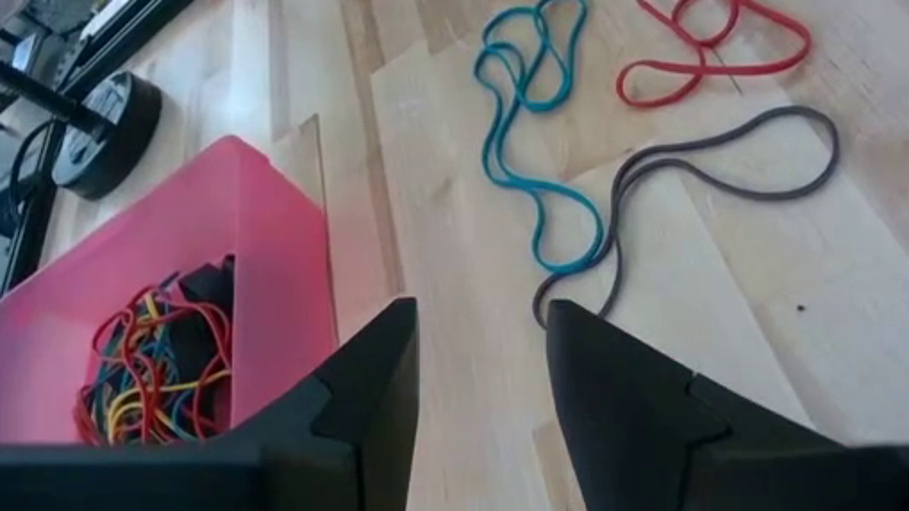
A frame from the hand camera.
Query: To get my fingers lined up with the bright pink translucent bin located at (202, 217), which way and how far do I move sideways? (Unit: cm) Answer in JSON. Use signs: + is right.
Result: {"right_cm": -14.7}
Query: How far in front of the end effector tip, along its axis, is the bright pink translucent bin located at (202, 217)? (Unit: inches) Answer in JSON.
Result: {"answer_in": 8.9}
